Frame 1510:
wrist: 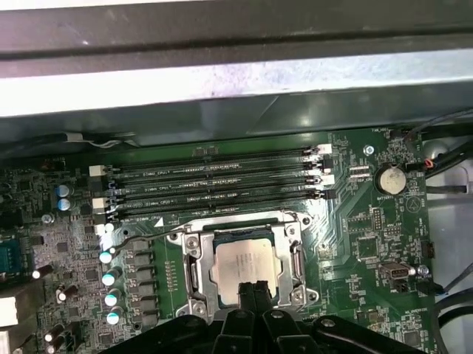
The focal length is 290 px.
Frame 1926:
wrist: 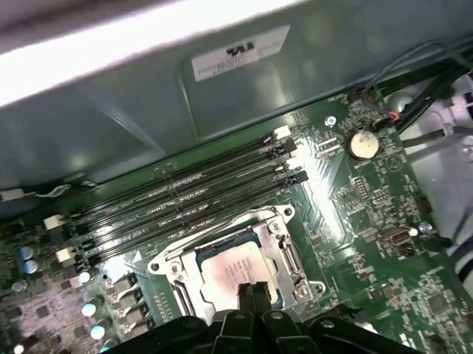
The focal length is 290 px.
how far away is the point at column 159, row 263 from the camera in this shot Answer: Maybe 19.0 cm.
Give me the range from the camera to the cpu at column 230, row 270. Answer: That's 18.7 cm.
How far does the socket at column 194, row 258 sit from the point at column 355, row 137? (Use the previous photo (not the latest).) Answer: That's roughly 14.6 cm.
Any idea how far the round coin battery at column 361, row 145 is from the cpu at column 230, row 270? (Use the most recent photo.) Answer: Roughly 12.2 cm.
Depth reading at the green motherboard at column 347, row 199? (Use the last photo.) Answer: That's 20.4 cm.
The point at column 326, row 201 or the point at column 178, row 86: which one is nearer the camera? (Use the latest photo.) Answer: The point at column 178, row 86 is closest.
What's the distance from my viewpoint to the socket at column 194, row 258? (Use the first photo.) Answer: It's 20.4 cm away.
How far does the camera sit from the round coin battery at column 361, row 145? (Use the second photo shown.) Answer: The round coin battery at column 361, row 145 sits about 20.0 cm away.
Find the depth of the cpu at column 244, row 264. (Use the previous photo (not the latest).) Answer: 20.1 cm, roughly.
